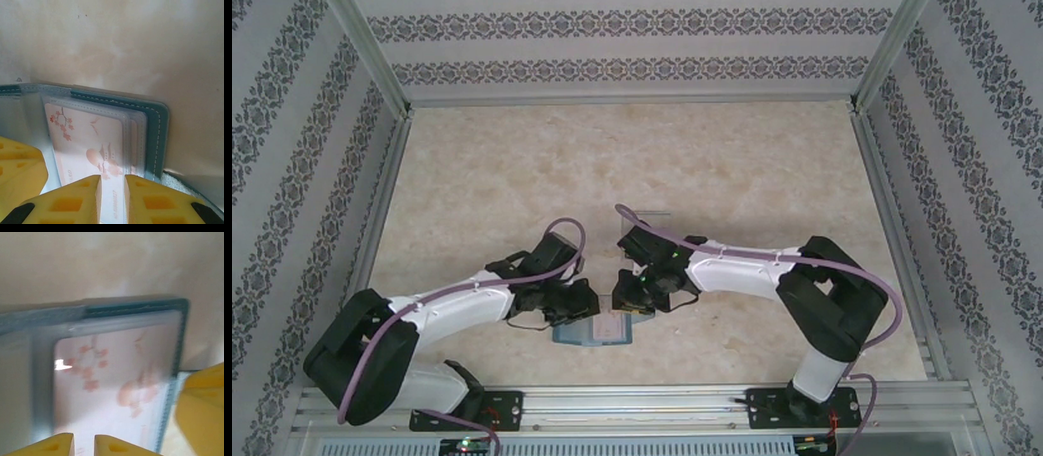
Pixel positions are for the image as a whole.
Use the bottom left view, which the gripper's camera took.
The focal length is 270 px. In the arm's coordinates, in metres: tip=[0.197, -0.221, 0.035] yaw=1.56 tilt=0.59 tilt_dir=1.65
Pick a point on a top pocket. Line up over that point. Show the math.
Top pocket: at (121, 377)
Spot straight below the gripper: (53, 412)
Error right in the picture ~ 0.036 m
Error up in the picture ~ 0.006 m
Picture right, in the arm's axes = (cos(yaw), sin(yaw)) = (cos(1.56), sin(1.56)) = (0.011, 1.000)
Picture up, in the arm's axes = (-sin(yaw), cos(yaw)) = (-1.000, 0.011)
Move = error right * picture right + error up * picture up = 0.036 * (0.011, 1.000) + 0.006 * (-1.000, 0.011) = (-0.006, 0.036) m
Goal = tip + move = (0.197, -0.221) + (-0.006, 0.036) = (0.191, -0.185) m
Distance to move = sqrt((-0.006)**2 + 0.036**2) = 0.036 m
Lined up before the move (within 0.02 m)? 0.036 >= 0.02, so no
